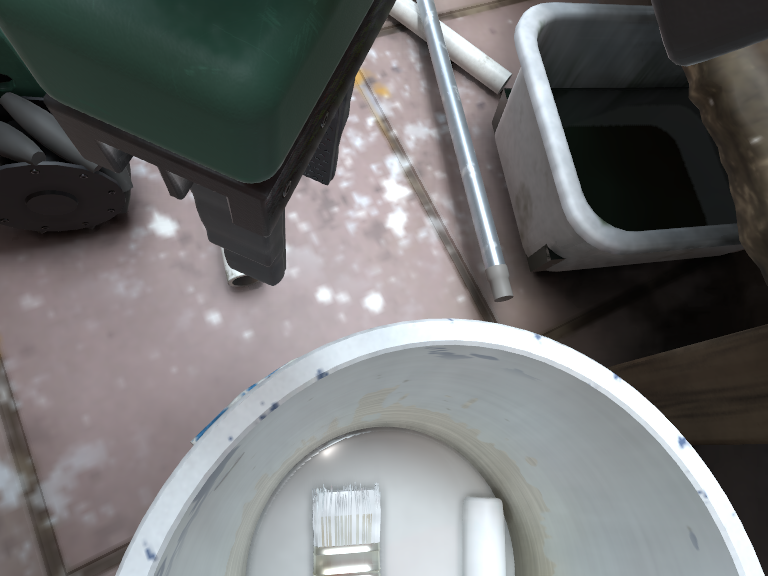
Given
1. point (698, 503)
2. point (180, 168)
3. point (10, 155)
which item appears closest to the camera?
point (180, 168)

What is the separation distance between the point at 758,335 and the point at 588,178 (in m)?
0.238

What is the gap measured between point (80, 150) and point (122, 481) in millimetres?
368

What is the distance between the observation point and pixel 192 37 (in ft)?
0.235

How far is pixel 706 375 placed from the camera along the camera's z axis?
36.4 centimetres

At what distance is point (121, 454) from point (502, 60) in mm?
587

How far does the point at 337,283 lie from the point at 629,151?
1.126 feet

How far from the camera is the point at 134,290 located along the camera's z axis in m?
0.442

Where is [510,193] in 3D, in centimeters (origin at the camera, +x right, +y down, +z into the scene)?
(13.7, -10.2, 53.5)

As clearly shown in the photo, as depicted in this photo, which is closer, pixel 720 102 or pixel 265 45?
pixel 265 45

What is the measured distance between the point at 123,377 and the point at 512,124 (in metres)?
0.437

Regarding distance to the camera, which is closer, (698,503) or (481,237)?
(698,503)

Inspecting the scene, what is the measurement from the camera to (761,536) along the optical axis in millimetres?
477

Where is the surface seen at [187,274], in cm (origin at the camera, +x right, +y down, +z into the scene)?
(-18.1, -1.2, 45.5)

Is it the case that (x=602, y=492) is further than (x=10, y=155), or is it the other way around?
(x=10, y=155)

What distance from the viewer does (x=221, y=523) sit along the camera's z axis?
27.5cm

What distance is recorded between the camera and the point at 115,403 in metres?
0.410

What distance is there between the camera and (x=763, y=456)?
50.5cm

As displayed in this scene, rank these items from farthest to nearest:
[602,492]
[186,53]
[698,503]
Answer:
[602,492]
[698,503]
[186,53]

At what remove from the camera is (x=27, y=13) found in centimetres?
7.2

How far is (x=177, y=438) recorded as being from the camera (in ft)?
1.347

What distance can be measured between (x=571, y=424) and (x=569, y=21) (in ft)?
1.227

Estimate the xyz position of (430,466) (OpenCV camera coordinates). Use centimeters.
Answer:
(4.0, 15.3, 42.4)
